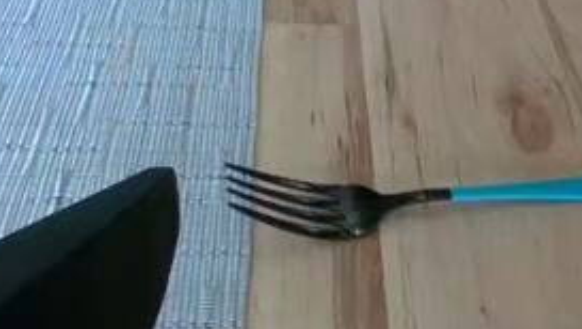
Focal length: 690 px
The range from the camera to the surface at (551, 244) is 0.234 m.
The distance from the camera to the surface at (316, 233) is 0.235 m.
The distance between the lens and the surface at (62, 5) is 0.309 m.
